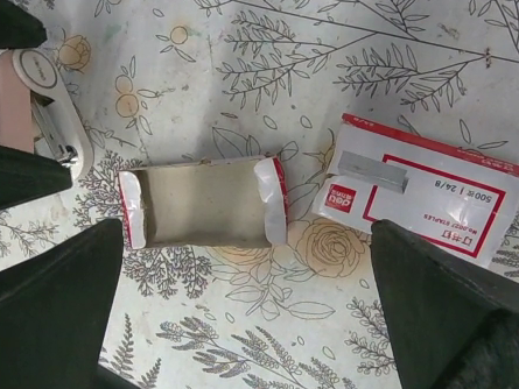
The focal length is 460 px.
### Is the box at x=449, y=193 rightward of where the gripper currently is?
Yes.

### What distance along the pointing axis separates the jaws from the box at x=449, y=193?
0.017 m.

